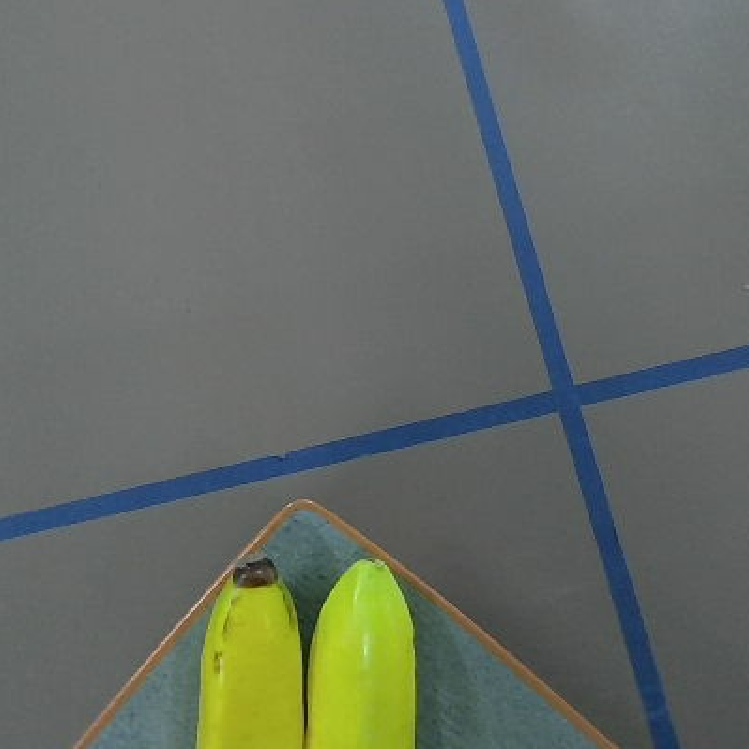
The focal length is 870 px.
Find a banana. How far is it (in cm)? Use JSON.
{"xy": [250, 693], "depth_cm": 30.8}
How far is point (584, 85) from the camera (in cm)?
44.2
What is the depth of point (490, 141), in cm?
43.8
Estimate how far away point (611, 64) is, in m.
0.444
